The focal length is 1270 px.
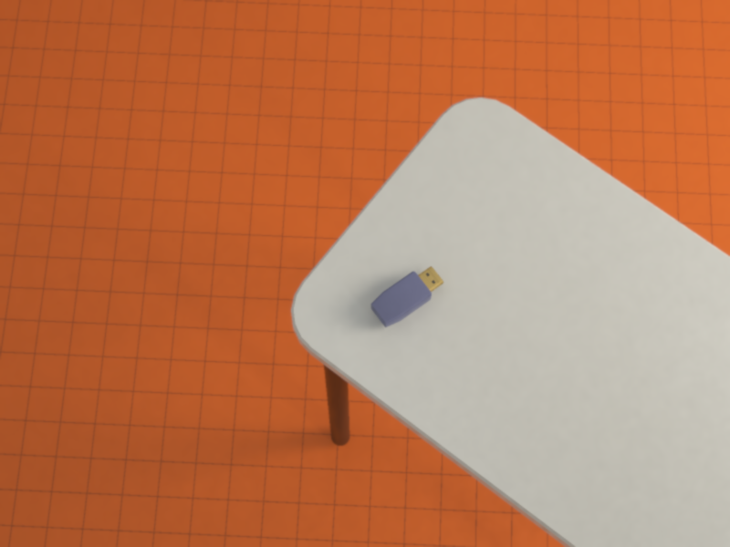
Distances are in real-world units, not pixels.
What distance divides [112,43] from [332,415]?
284 mm

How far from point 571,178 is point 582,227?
0.069ft

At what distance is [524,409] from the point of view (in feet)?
1.531

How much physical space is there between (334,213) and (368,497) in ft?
0.528

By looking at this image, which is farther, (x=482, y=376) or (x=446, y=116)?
(x=446, y=116)

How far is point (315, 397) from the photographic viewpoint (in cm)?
68.2

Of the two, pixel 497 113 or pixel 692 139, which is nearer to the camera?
pixel 497 113

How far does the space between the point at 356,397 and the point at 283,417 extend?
0.041 m

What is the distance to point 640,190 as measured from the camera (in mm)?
721

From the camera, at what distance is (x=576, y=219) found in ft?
1.611

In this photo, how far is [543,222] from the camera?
49.1cm

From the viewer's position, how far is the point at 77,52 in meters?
0.748

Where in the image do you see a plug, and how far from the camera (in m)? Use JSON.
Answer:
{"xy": [405, 296], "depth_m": 0.473}

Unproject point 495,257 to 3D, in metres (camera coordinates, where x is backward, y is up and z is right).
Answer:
(-0.486, 0.006, 0.050)

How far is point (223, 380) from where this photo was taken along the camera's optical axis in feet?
2.245

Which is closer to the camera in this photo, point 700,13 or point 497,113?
point 497,113

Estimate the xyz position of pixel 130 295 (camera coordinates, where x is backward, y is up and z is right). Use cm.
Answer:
(-70.0, -1.2, -13.0)

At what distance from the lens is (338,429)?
2.080 ft
